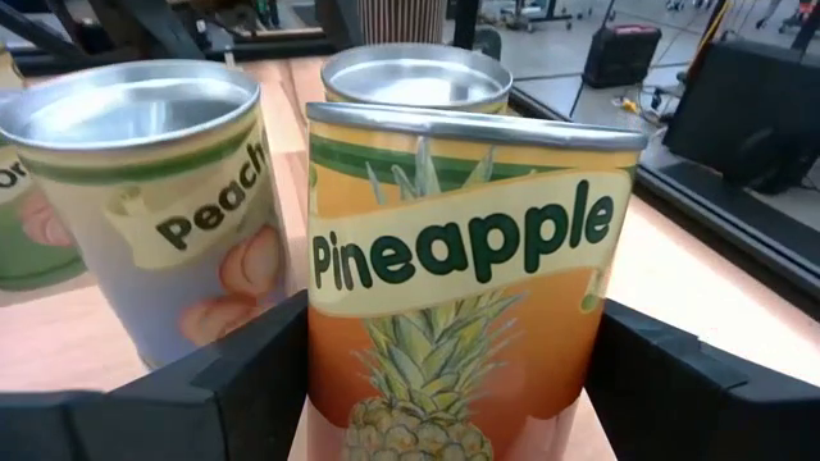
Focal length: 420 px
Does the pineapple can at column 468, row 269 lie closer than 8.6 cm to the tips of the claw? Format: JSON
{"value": true}
